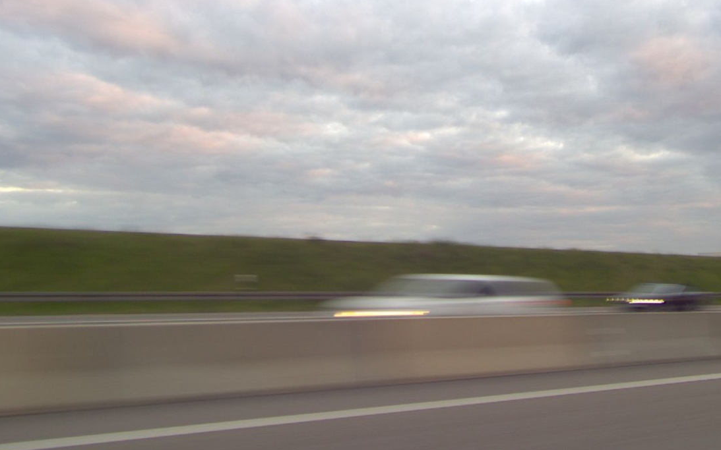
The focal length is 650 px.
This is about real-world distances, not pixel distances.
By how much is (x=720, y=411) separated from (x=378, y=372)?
157 inches

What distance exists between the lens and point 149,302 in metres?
27.2

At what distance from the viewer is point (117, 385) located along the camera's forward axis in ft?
22.9

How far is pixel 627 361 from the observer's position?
9862 mm

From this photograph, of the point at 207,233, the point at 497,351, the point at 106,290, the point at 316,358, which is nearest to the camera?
the point at 316,358

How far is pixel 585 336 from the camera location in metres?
9.80

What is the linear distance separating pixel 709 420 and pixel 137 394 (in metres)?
5.92

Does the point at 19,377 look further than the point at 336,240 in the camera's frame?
No

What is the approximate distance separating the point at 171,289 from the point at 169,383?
72.2ft

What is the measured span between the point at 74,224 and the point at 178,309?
9.02 m

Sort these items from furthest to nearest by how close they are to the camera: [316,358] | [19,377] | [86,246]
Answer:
[86,246] > [316,358] > [19,377]

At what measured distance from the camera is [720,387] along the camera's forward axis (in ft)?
26.2

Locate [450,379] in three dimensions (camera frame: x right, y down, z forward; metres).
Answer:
(1.20, 1.97, 8.45)

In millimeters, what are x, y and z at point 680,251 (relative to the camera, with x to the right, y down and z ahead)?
(24680, 1918, 47932)

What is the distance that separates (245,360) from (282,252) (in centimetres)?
2573

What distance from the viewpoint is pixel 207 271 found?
3036cm

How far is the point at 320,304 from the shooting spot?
29.8 meters

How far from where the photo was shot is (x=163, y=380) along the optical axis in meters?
7.15

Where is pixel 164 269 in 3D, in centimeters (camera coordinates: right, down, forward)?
(-860, 194, 2973)

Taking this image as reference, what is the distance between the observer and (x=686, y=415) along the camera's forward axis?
253 inches

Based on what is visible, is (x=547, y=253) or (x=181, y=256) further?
(x=547, y=253)

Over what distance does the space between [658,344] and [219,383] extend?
7.23 m

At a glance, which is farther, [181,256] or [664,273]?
[664,273]
